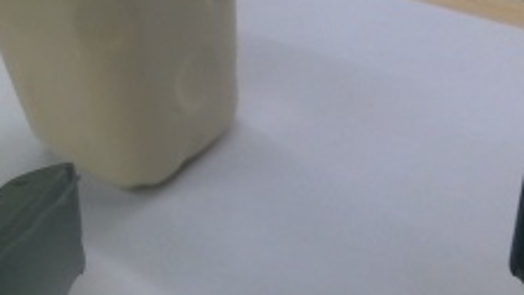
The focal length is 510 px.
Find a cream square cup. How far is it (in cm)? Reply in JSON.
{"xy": [110, 5], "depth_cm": 15.9}
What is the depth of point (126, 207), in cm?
21.2
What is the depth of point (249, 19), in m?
0.347
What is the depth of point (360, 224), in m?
0.203
